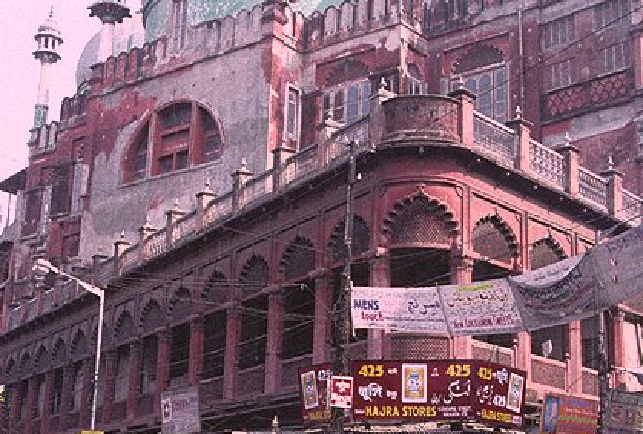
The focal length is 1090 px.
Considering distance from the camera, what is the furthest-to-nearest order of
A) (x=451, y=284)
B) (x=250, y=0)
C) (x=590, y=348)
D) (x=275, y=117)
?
(x=250, y=0)
(x=275, y=117)
(x=590, y=348)
(x=451, y=284)

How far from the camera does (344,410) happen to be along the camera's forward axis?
69.1 ft

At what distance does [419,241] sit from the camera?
84.2 feet

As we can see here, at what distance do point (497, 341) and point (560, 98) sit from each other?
10.3 meters

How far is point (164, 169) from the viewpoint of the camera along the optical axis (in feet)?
134

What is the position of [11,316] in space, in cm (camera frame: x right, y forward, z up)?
(-1393, 4980, -450)

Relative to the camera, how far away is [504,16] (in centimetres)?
3594

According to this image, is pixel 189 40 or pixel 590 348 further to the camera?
pixel 189 40

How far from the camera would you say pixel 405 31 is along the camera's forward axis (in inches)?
1475

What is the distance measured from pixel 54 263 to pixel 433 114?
24862 mm

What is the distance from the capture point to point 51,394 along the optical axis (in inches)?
1764

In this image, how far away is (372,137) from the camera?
86.6ft

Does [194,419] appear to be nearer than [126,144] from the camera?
Yes

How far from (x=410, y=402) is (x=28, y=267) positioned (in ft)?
105

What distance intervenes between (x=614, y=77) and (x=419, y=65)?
7.79 metres

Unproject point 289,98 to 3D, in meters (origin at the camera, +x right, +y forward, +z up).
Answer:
(-1.11, 38.26, 4.12)

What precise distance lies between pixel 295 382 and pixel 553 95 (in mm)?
12633

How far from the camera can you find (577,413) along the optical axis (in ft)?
80.6

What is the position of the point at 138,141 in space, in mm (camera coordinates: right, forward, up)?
(-6994, 42376, 2883)

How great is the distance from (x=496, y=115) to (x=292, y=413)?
13.0m

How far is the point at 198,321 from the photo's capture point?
33165 mm

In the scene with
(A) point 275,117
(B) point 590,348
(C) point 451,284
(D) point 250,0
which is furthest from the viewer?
(D) point 250,0

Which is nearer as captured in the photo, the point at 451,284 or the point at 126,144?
the point at 451,284
